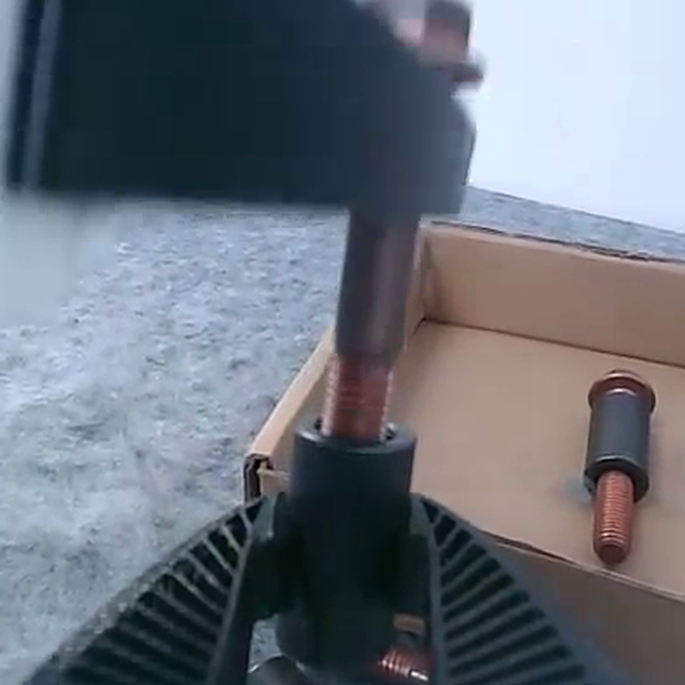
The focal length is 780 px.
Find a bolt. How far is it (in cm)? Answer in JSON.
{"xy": [621, 400], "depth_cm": 25.7}
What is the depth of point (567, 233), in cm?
41.4
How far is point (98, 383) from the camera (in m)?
0.27
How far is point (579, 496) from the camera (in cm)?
23.8
